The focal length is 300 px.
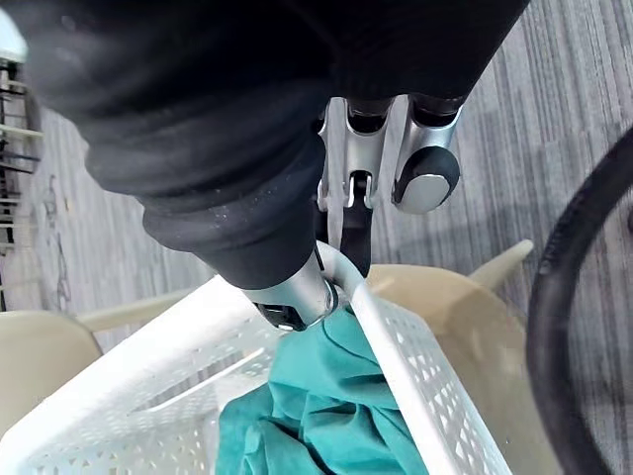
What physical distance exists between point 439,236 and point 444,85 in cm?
61.5

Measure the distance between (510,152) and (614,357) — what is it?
1.235 ft

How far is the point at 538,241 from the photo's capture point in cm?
53.0

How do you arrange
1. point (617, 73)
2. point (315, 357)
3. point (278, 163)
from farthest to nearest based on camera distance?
point (617, 73)
point (315, 357)
point (278, 163)

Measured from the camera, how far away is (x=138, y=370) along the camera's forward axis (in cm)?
13.4

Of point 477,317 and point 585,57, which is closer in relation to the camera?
point 477,317

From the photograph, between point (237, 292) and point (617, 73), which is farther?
point (617, 73)

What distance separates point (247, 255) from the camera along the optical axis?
0.215ft

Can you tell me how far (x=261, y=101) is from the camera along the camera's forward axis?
46 mm

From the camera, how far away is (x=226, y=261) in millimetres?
66

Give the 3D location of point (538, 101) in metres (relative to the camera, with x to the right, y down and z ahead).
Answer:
(0.396, -0.256, 0.517)

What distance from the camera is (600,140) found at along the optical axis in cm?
46.8

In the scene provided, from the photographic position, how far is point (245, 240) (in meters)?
0.061

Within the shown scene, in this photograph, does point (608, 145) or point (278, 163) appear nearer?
point (278, 163)

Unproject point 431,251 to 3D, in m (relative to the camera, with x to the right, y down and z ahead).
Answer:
(0.267, 0.005, 0.654)

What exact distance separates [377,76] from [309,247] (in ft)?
0.138

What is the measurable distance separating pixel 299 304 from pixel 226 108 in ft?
0.186

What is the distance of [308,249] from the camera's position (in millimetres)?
78

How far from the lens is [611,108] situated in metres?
0.457

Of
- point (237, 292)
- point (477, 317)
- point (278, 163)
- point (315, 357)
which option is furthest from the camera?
point (477, 317)

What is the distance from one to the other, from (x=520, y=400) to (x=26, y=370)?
469 mm

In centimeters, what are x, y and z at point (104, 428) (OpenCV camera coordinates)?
(-12.6, 11.1, 18.6)

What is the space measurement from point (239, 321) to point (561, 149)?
622mm
